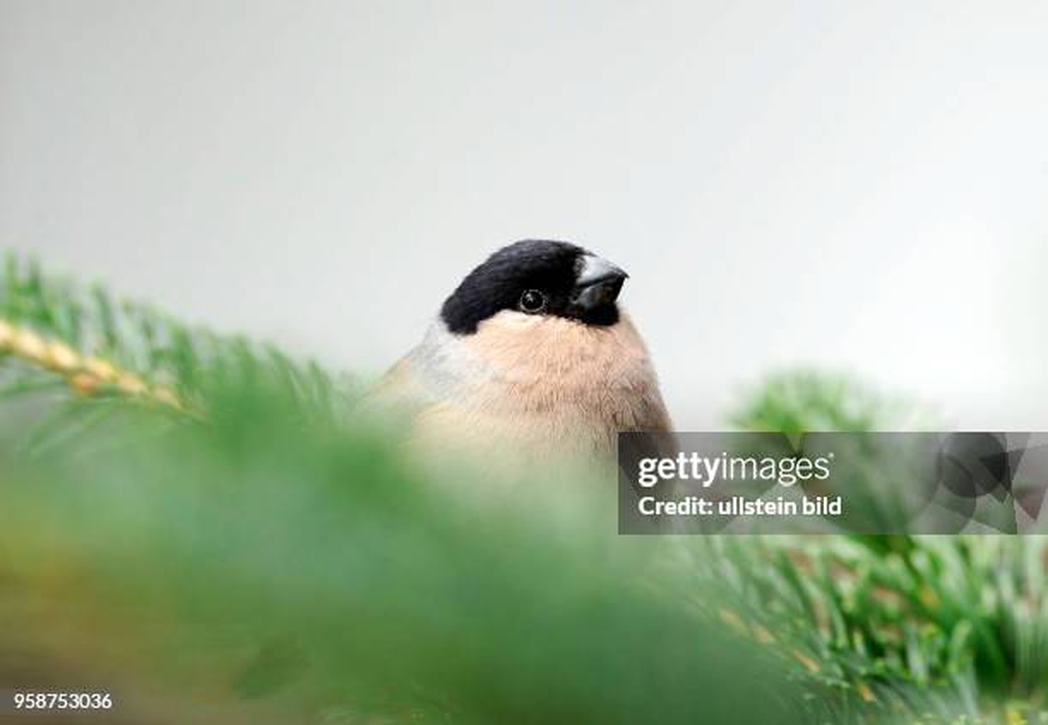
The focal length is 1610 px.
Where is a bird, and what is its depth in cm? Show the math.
Location: (531, 360)
Opposite edges: (374, 388), (641, 343)
Size in pixels = √((641 − 374)² + (388 − 343)²) = 271 px
Physical size ≈ 5.5 cm
Depth = focal length × physical size / size in pixels = 1610 × 5.5 / 271 = 32.7 cm
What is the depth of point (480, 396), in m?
0.32
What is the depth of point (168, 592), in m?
0.17
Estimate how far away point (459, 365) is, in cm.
32.9
